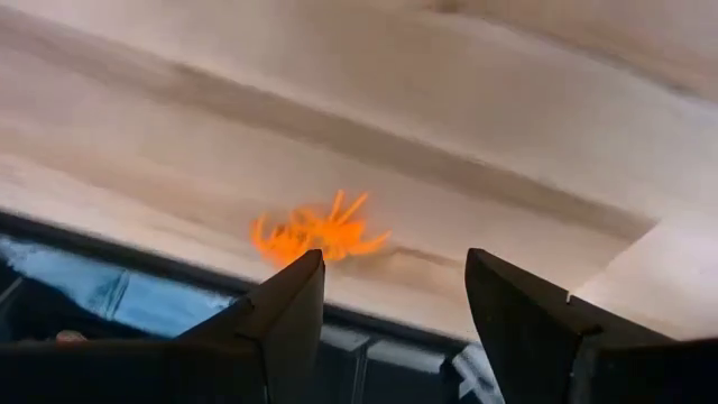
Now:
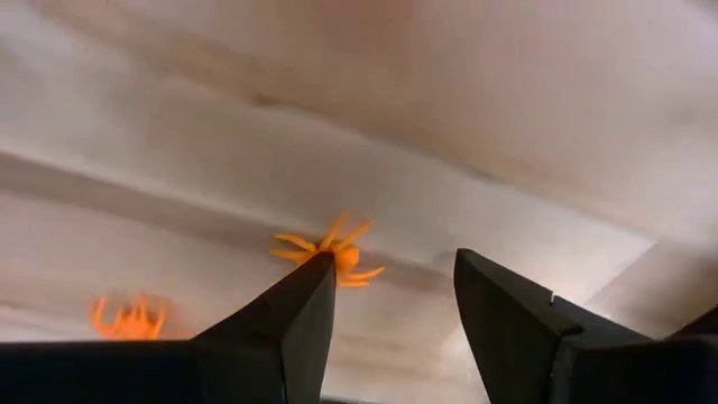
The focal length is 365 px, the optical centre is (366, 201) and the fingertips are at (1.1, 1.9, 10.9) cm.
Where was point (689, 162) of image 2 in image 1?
out of view
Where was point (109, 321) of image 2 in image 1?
[264, 239]
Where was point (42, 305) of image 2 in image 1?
[214, 222]
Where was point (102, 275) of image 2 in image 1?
[266, 193]
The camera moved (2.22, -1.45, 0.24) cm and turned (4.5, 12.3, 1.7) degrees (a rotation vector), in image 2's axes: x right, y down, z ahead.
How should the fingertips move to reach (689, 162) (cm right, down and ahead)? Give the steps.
Match in image 1: out of view, so can't triangulate
Depth by eye ≈ 9.5 cm
Right of the camera = (x - centre x) * depth / focal length = (689 - 366) * 9.5 / 365 = 8.4 cm
Down from the camera = (y - centre y) * depth / focal length = (162 - 201) * 9.5 / 365 = -1.0 cm
From the fingertips = (right, down, depth) - fingertips = (8.4, -1.0, 9.5) - (1.1, 1.9, 10.9) = (7.3, -2.9, -1.4) cm
Between the fingers? no
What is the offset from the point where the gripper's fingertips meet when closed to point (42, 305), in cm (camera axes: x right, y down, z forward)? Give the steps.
Match in image 1: (214, 222)
Lens distortion: small
Corrected for the turn = (214, 222) rotated by (-4.5, -12.3, -1.7) degrees = (111, 262)
Parallax in x = 111 - 42 = 69 px
Pixels from centre = 111 - 366 = -255 px
Depth = (focal length * move right - pixels from centre * move ahead) / parallax = (365 * 2.22 - (-255) * 0.24) / 69 = (810.3 - (-61.2)) / 69 = 871.5 / 69 = 12.6 cm
Right of the camera = (x - centre x) * depth / focal length = (42 - 366) * 12.6 / 365 = -11.2 cm
Down from the camera = (y - centre y) * depth / focal length = (305 - 201) * 12.6 / 365 = 3.6 cm
From the fingertips = (right, down, depth) - fingertips = (-11.2, 3.6, 12.6) - (1.1, 1.9, 10.9) = (-12.3, 1.7, 1.7) cm
Between the fingers? no
